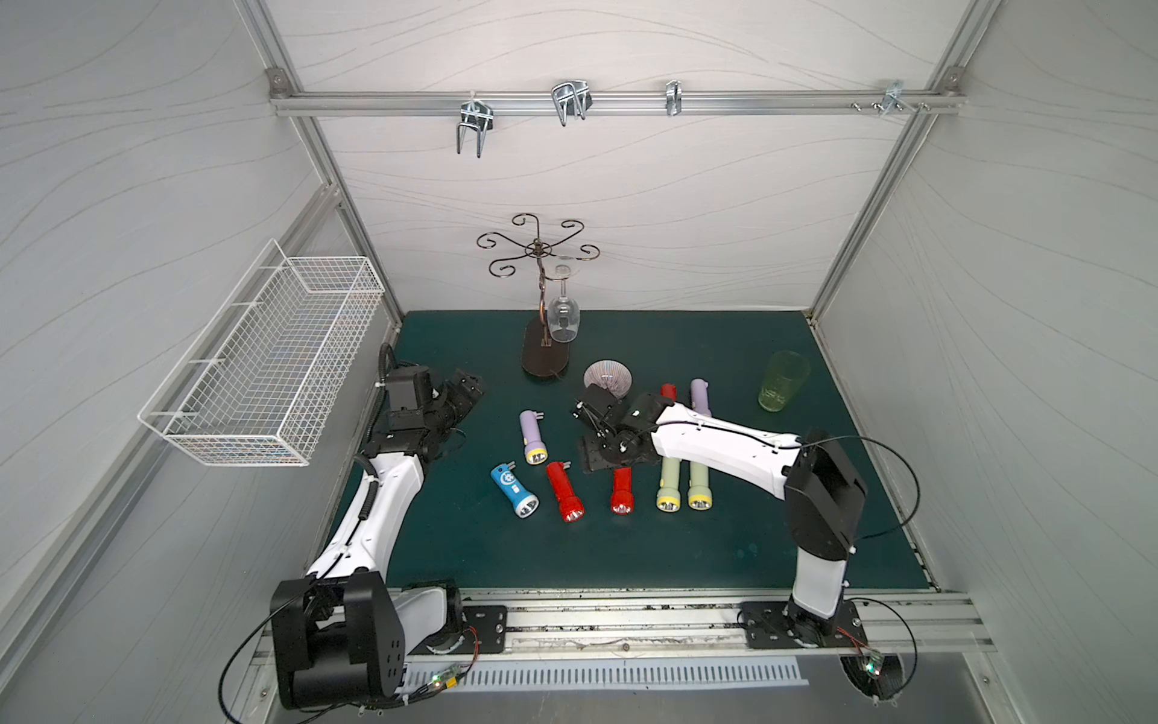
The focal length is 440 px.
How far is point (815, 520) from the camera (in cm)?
46.7
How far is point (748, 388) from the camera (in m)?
1.06
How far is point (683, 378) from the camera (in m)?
1.07
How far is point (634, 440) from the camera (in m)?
0.61
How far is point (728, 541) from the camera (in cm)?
86.0
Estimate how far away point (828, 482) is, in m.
0.52
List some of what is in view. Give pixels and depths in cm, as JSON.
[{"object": "red flashlight", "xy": [571, 507], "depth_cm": 86.2}, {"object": "blue flashlight", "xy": [523, 504], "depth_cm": 85.4}, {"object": "dark metal cup stand", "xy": [543, 252], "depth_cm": 91.8}, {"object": "clear wine glass", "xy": [561, 311], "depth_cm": 91.2}, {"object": "aluminium base rail", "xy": [904, 627], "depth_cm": 69.2}, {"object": "green translucent cup", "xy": [788, 368], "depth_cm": 98.4}]
